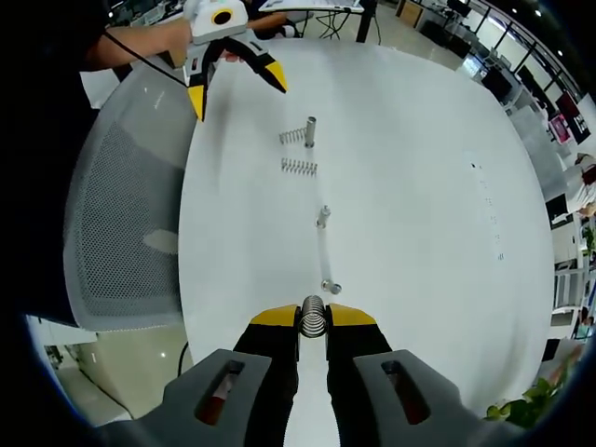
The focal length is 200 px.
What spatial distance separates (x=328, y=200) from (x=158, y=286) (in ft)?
0.929

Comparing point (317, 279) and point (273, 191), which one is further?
point (273, 191)

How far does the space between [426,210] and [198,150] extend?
39.4 centimetres

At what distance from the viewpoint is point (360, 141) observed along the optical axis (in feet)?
1.005

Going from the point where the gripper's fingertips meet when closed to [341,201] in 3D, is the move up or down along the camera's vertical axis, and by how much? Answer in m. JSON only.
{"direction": "up", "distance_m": 0.087}

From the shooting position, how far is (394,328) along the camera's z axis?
0.749 ft

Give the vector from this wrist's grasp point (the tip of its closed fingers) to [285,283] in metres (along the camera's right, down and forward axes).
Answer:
(-0.032, 0.019, 0.115)

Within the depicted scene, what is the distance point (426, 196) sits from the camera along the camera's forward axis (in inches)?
11.28

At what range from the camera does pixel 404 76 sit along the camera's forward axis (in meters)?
0.388

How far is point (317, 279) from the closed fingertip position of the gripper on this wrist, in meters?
0.120

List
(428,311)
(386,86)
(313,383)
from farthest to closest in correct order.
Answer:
(386,86) > (428,311) > (313,383)

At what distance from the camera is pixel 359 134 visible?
310 millimetres

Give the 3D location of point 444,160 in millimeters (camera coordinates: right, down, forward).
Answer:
(274, -118, 312)

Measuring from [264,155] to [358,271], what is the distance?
8.64 inches

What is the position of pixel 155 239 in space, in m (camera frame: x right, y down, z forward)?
(-0.235, 0.031, 0.239)

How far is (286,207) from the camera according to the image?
0.877 ft

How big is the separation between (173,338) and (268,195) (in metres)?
0.272

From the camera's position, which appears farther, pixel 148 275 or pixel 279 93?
pixel 279 93

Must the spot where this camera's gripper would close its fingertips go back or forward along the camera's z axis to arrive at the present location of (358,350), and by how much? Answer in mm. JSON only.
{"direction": "back", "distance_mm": 63}

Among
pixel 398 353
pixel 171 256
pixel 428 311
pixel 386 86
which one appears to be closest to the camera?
pixel 398 353

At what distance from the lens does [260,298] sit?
0.233 meters

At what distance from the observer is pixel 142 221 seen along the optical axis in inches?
8.72

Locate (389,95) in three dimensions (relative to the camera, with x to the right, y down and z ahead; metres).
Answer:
(0.185, -0.279, 0.353)

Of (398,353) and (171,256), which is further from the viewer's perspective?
(171,256)

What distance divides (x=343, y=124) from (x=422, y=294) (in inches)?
12.10

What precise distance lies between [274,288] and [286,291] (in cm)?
1.6

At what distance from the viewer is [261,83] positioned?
340 millimetres
